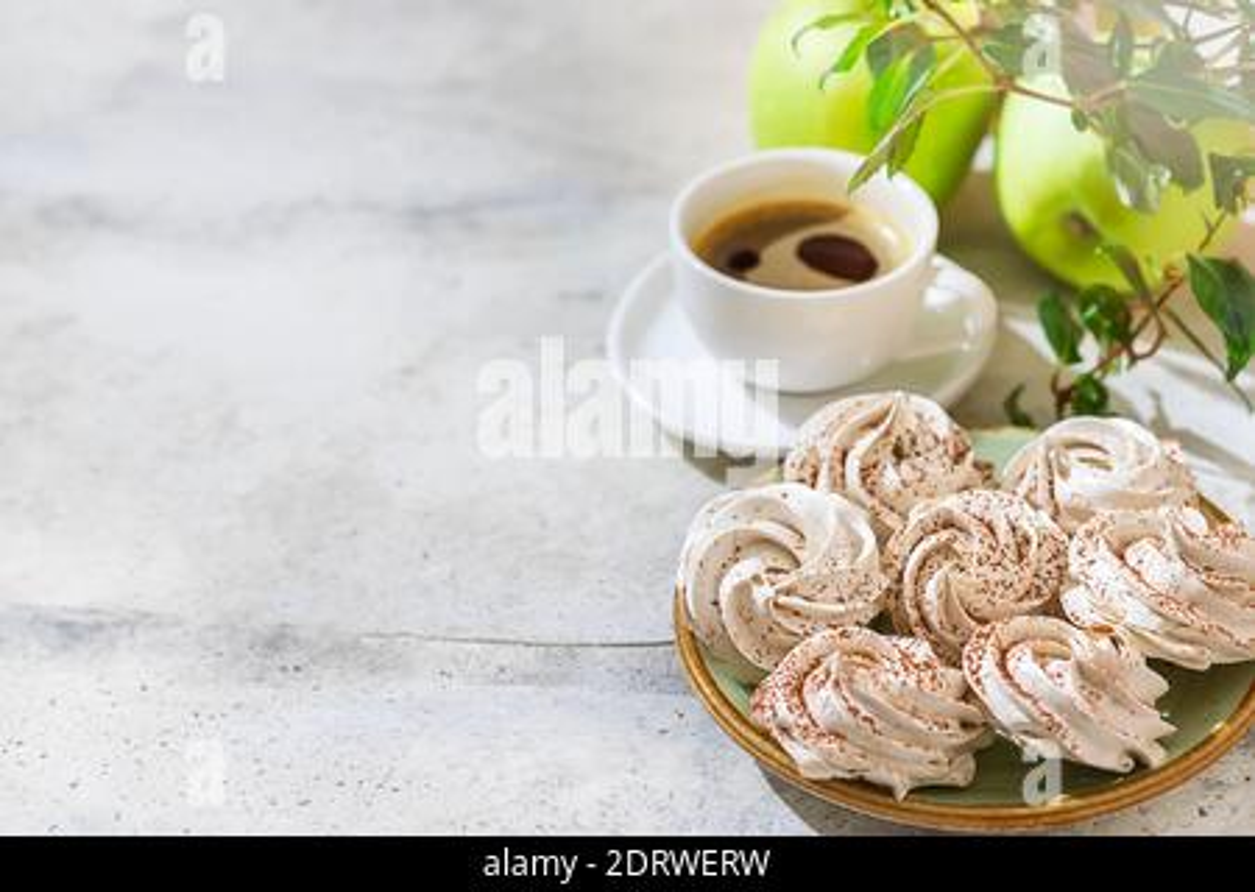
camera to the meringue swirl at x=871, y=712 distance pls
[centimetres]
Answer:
76.4
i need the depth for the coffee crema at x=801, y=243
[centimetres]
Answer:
94.8
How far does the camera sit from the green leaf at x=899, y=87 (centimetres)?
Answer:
90.3
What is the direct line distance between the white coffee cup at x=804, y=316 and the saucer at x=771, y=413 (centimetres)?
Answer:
4.5
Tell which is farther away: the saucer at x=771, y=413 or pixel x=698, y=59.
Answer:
pixel x=698, y=59
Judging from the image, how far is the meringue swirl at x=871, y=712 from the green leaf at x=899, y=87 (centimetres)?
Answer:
24.5
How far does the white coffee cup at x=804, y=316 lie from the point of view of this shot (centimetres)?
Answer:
89.5
